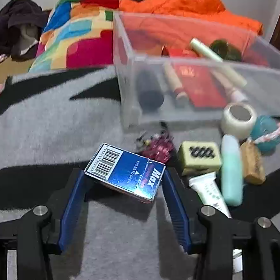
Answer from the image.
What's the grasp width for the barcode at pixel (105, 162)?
Looks like 15mm.
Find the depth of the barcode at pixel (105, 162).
Approximately 125mm.
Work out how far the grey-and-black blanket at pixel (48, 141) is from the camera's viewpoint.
168mm from the camera.
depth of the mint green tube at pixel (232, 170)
Close to 143mm.
